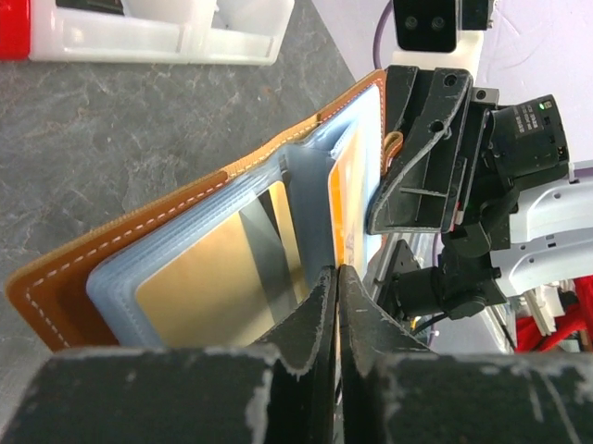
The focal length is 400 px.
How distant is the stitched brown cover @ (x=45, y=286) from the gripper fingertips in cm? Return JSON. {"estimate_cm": 9.0}
